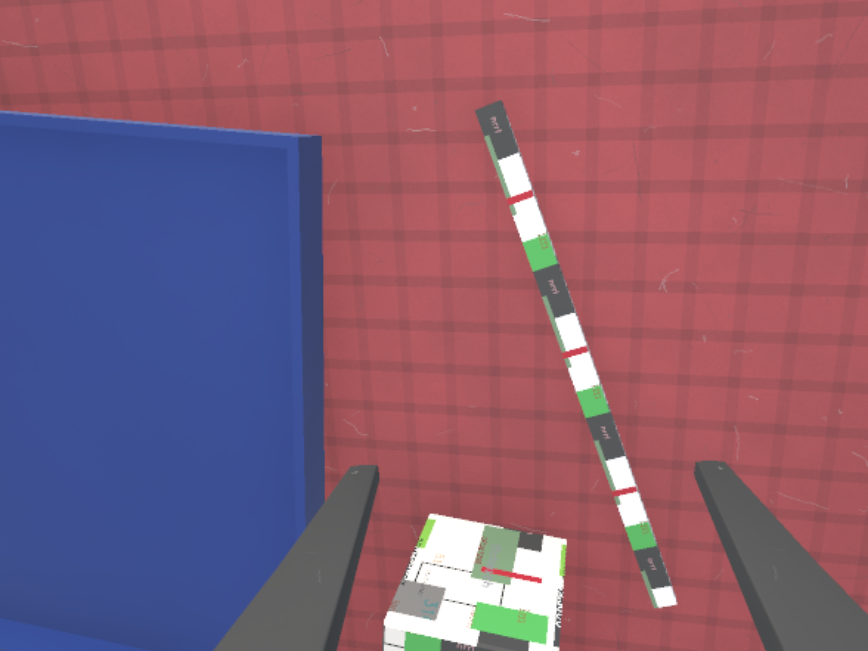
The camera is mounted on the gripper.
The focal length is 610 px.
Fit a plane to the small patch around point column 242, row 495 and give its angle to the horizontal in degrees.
0
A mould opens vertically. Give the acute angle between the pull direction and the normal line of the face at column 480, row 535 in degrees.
90
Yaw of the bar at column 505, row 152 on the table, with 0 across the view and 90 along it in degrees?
68
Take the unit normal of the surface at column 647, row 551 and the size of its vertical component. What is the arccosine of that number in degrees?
1
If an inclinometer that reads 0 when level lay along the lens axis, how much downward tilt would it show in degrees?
66
